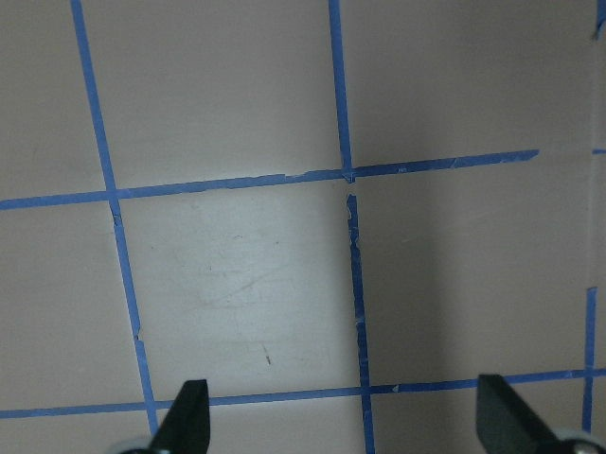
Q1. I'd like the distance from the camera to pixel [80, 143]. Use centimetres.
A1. 43.8 centimetres.

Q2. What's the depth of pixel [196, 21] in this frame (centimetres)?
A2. 41.3 centimetres.

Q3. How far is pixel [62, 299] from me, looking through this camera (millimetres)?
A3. 472 millimetres.

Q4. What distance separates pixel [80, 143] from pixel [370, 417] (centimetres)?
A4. 42.4 centimetres.

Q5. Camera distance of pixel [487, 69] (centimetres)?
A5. 41.5 centimetres.

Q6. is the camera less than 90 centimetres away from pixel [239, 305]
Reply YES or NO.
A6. YES.

